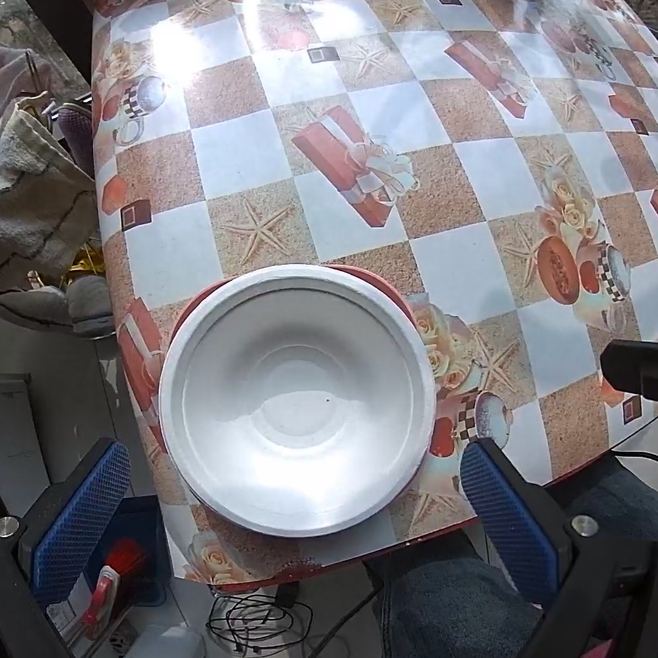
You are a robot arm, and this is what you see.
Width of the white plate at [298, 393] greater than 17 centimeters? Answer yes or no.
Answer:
No.
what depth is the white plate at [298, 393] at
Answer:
214 millimeters.
